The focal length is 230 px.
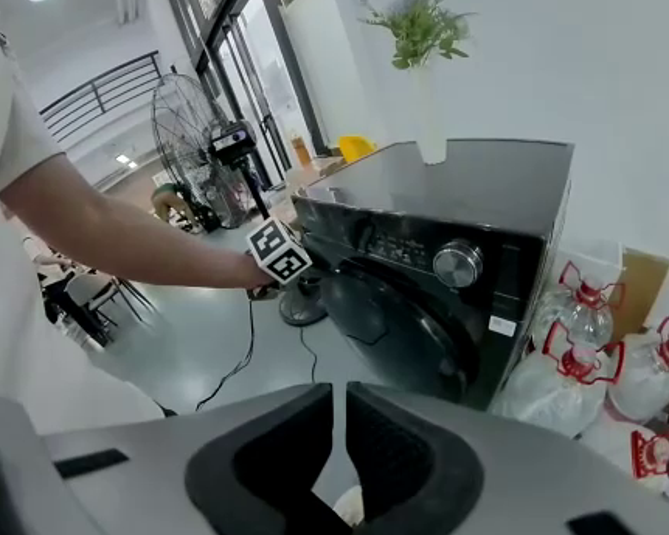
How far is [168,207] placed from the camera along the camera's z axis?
11.777 feet

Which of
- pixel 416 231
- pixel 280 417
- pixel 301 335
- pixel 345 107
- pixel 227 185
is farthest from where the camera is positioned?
pixel 227 185

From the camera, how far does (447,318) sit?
1.248 ft

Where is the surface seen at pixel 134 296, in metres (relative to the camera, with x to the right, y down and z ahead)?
(-2.253, 0.321, 2.170)

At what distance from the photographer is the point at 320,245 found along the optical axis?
61.6cm

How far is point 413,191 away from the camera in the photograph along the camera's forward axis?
1.255 ft

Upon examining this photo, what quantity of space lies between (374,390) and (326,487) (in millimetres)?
975

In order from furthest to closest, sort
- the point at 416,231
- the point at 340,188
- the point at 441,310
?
1. the point at 340,188
2. the point at 441,310
3. the point at 416,231

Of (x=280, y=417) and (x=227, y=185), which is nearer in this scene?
(x=280, y=417)

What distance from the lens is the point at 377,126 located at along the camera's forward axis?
3.530 ft

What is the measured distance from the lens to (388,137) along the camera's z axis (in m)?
1.067

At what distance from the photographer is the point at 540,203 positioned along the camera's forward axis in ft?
0.790

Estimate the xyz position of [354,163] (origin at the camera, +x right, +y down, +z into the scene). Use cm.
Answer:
(6.3, -32.7, 70.1)

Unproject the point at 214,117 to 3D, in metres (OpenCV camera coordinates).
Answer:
(-1.936, -2.446, 3.209)

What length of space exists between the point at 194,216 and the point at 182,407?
3.297 meters

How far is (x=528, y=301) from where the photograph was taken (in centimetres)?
24.5

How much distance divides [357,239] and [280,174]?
108.24 inches

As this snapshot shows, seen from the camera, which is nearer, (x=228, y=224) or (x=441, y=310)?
(x=441, y=310)

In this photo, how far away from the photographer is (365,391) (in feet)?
0.305

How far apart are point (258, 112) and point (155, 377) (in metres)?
2.848

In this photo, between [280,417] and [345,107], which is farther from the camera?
[345,107]

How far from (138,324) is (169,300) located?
1.481 ft

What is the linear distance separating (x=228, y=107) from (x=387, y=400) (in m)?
3.864
